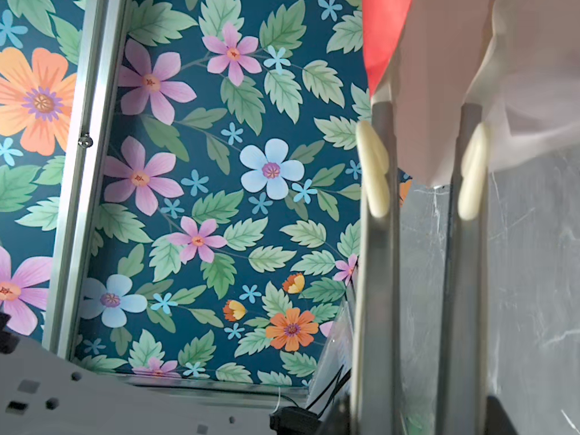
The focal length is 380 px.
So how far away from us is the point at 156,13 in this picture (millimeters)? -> Approximately 540 millimeters.
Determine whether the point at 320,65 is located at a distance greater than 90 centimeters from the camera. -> No.
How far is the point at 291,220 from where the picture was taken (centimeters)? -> About 65 centimeters.
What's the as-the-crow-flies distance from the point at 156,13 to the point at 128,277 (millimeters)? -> Straight line: 363 millimeters.
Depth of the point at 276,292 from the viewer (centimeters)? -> 71 centimeters from the camera.
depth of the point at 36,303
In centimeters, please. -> That's 71 centimeters.
